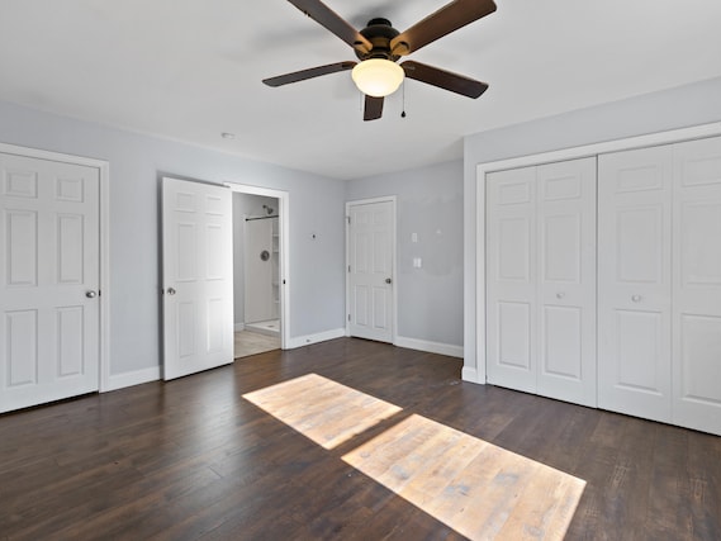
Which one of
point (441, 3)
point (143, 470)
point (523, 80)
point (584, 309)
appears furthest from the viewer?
point (584, 309)

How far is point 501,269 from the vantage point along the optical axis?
11.9ft

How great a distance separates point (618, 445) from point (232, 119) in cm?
387

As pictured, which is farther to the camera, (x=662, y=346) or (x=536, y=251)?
(x=536, y=251)

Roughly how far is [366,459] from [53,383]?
9.23 ft

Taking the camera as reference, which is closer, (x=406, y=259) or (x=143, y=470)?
(x=143, y=470)

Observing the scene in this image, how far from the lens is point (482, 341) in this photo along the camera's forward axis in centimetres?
375

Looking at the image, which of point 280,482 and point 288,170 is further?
point 288,170

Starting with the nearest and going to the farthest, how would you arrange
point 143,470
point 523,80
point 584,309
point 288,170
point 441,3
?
point 441,3
point 143,470
point 523,80
point 584,309
point 288,170

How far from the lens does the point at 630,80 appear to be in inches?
105

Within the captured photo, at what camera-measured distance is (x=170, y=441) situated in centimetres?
260

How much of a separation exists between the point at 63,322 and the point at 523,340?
4062mm

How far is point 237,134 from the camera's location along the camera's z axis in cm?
383

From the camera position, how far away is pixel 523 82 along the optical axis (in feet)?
8.89

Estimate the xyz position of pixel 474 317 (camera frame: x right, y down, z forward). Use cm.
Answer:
(113, 46, 380)

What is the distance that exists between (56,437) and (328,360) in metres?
2.59

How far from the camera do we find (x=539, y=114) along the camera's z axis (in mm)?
3275

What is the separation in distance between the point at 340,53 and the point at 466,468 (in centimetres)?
259

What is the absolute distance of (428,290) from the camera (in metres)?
5.09

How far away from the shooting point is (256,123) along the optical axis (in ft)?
11.5

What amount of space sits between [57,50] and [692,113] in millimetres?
4173

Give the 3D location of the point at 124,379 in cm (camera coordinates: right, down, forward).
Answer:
(-225, 104, 369)

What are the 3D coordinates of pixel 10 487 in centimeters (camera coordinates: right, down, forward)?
(-190, 118, 210)
